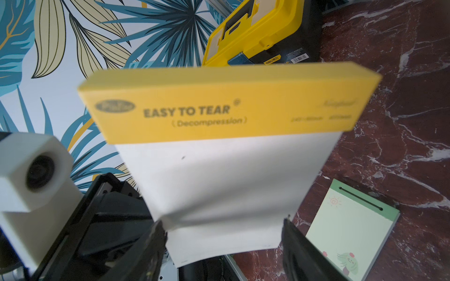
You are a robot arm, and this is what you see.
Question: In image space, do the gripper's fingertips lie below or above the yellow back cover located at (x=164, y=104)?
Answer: Below.

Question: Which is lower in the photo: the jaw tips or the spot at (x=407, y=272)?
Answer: The spot at (x=407, y=272).

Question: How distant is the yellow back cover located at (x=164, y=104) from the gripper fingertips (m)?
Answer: 0.077 m.

